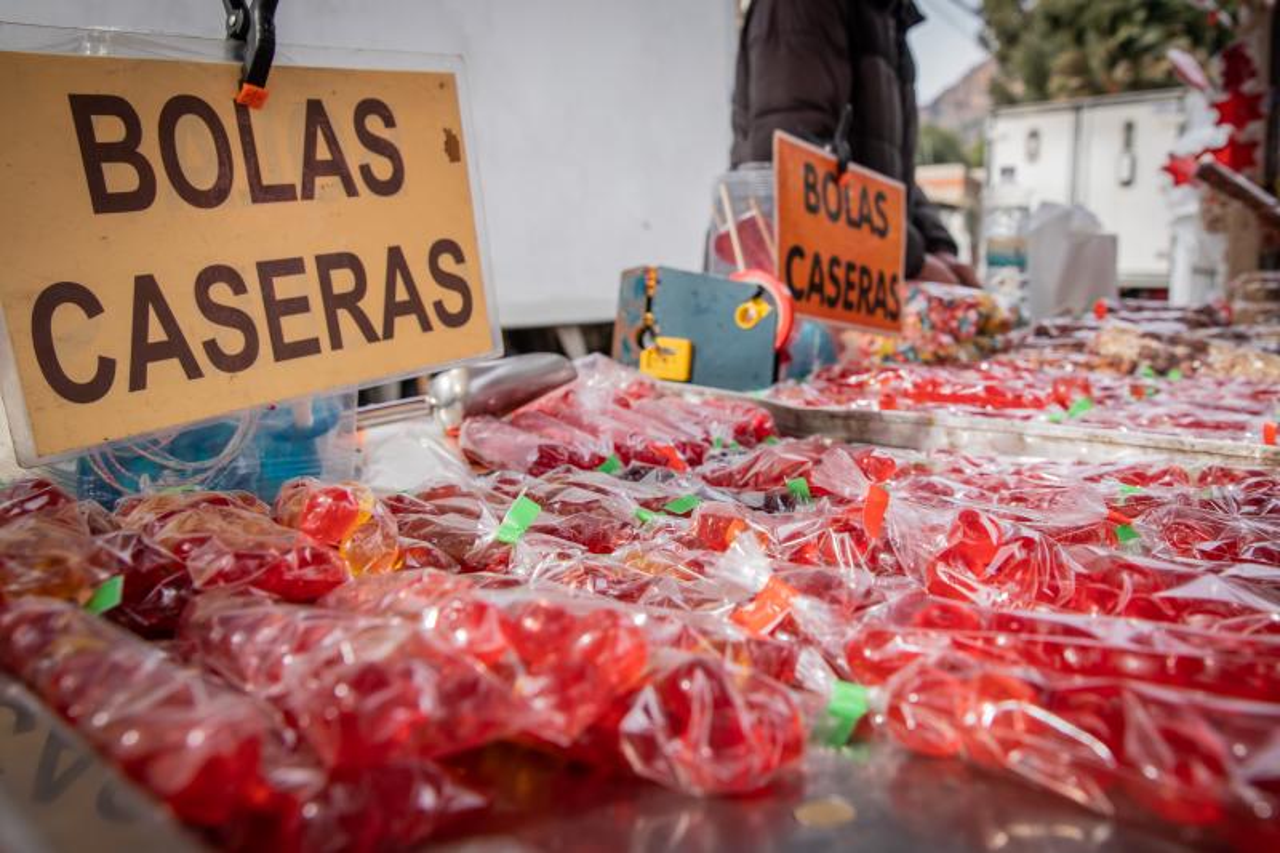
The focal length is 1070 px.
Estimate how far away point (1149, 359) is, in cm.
134.5
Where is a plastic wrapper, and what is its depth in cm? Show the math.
Pixel: (621, 677)
Endpoints: (348, 586), (804, 740)
Size in pixels = sqrt((804 - 348)**2 + (740 - 586)**2) = 481 px
Physical size ~ 19.2 cm
Distance from the camera = focal length * physical size / size in pixels = 1070 * 19.2 / 481 = 42.7 cm
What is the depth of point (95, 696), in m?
0.403
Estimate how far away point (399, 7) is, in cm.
130.7
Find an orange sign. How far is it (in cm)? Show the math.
Pixel: (839, 237)
Endpoints: (794, 136), (879, 330)
Size in pixels = sqrt((879 - 794)**2 + (330 - 136)**2) = 212 px
Physical size ~ 23.8 cm
Distance from the camera = focal length * physical size / size in pixels = 1070 * 23.8 / 212 = 120.1 cm
